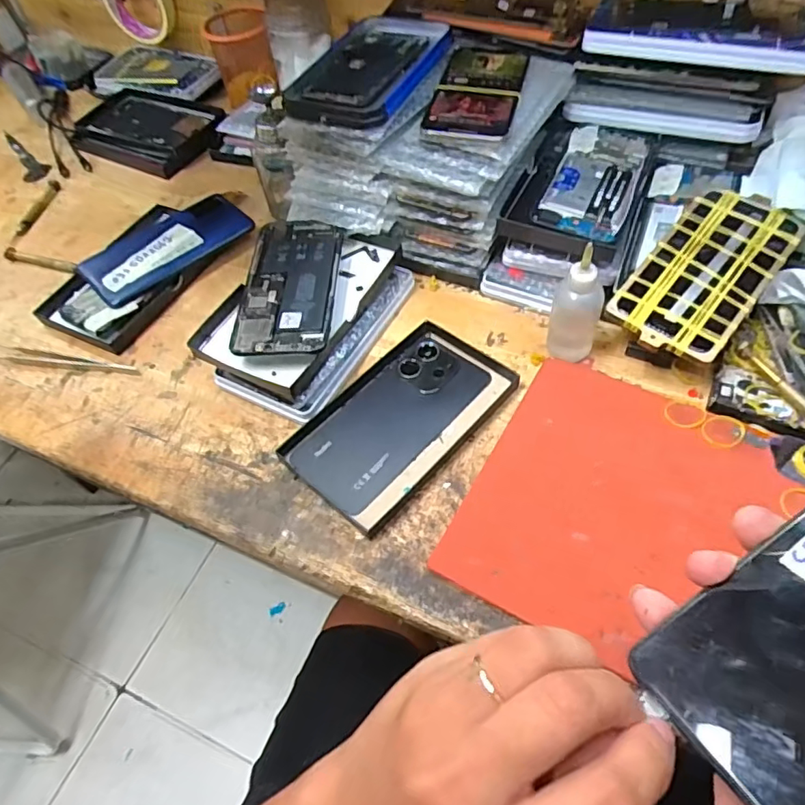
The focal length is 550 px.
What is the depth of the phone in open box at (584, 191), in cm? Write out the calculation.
Edges: (616, 130), (573, 234)
Actual span parallel to the image plane ~ 10.1 cm
Apparent span = sqrt((616 - 573)**2 + (234 - 130)**2) = 113 px
Distance = focal length * actual span / apparent span = 550 * 10.1 / 113 = 49.2 cm
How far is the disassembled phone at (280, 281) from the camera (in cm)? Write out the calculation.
Edges: (298, 222), (277, 354)
Actual span parallel to the image plane ~ 11.2 cm
Apparent span = sqrt((298 - 277)**2 + (354 - 222)**2) = 134 px
Distance = focal length * actual span / apparent span = 550 * 11.2 / 134 = 46.0 cm
